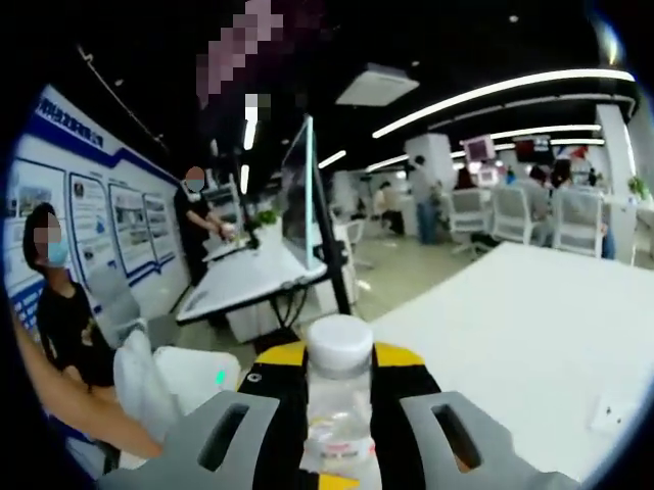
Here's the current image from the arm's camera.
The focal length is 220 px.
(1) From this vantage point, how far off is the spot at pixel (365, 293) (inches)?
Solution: 90.0 in
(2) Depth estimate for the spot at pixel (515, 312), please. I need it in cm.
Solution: 29.7 cm
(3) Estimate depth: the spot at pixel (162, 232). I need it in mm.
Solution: 2971 mm
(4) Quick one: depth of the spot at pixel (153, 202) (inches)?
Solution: 107.4 in
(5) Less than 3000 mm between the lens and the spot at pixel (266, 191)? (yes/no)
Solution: No
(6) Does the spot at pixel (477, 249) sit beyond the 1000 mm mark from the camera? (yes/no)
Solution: Yes
